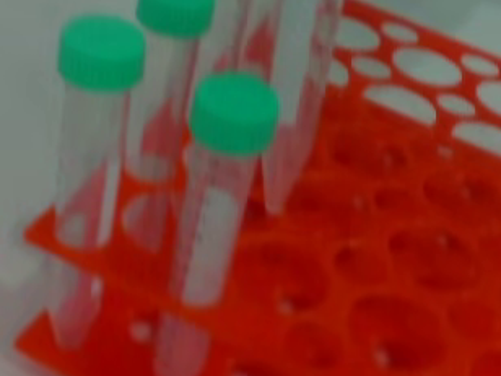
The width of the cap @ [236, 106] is 1.9 centimeters.
